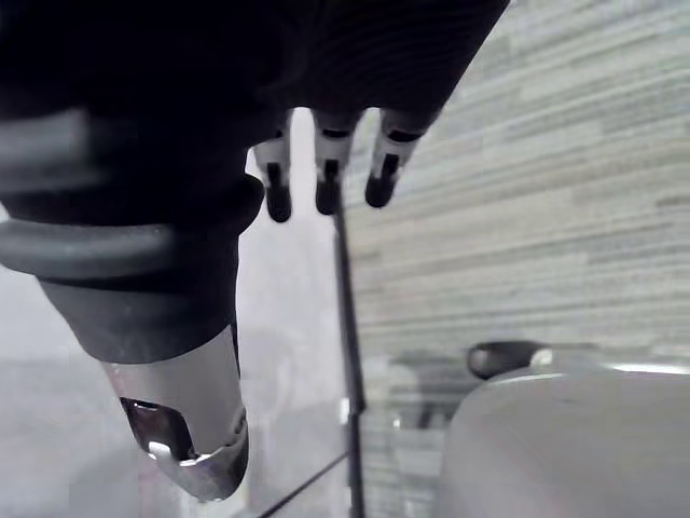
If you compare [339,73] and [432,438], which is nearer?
[339,73]

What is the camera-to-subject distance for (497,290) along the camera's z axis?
0.571m

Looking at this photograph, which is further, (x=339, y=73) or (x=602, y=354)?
(x=602, y=354)

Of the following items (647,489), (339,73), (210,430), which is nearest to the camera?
(339,73)

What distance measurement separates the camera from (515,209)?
1.896 ft

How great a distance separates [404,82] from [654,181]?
0.652 meters

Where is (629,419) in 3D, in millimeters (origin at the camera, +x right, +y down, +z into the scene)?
(159, 81, 176)

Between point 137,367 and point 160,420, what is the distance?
0.047 ft

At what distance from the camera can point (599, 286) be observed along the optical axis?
1.666ft

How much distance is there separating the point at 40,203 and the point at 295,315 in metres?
0.477

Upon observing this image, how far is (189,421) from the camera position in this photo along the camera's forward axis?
0.234 ft

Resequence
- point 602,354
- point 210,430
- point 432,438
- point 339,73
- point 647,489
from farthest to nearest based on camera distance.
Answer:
point 432,438
point 602,354
point 647,489
point 210,430
point 339,73

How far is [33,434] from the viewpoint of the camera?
210 mm

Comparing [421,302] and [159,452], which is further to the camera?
[421,302]

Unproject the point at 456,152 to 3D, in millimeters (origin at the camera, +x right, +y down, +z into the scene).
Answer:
(234, -231, 640)

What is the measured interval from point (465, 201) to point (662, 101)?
12.80 inches

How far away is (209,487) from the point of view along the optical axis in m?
0.086

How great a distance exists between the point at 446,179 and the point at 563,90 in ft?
0.786

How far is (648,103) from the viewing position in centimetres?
51.3

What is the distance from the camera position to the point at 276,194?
0.138 m

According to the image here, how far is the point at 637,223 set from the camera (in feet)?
1.634

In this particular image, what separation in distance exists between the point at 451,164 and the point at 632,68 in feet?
1.030

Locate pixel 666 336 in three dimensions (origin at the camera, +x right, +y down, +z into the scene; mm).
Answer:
(474, 94, 462)
